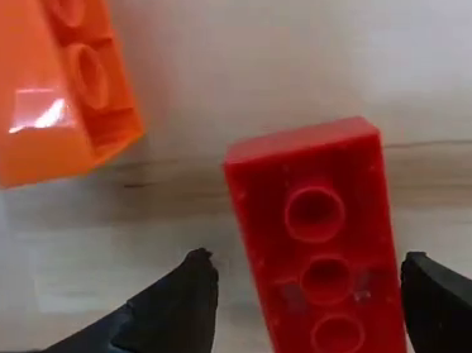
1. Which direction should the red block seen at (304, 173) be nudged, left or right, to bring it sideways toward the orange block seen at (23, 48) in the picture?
left
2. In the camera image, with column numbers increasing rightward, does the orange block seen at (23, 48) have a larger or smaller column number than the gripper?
smaller
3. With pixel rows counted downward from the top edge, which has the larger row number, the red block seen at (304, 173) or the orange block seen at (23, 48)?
the red block
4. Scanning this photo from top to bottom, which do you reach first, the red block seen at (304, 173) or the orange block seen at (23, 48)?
the orange block
